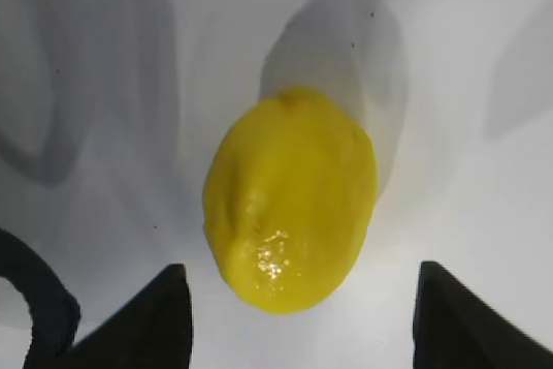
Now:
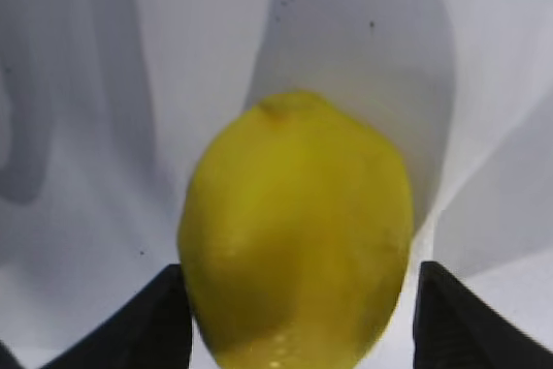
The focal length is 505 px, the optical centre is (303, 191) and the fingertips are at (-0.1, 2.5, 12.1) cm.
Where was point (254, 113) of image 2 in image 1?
[270, 101]
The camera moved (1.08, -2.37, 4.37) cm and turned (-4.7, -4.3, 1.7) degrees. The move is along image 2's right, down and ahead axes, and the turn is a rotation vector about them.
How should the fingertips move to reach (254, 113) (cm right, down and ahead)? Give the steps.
Same point in image 1: (270, 101)
Lens distortion: small
With the camera's turn undone = (270, 101) rotated by (4.7, 4.3, -1.7) degrees = (304, 58)
Shift in y = 58 - 113 = -55 px
Pixels from centre = 58 - 191 = -133 px
Depth = (focal length · move down - pixels from centre · move ahead) / shift = (505 · (-2.37) - (-133) · 4.37) / (-55) = (-1196.85 - (-581.21)) / (-55) = -615.64 / (-55) = 11.2 cm
Right of the camera = (x - centre x) · depth / focal length = (254 - 303) · 11.2 / 505 = -1.1 cm
Down from the camera = (y - centre y) · depth / focal length = (113 - 191) · 11.2 / 505 = -1.7 cm
Offset = (right, down, depth) - fingertips = (-1.1, -1.7, 11.2) - (-0.1, 2.5, 12.1) = (-1.0, -4.2, -0.9) cm
Between the fingers? no
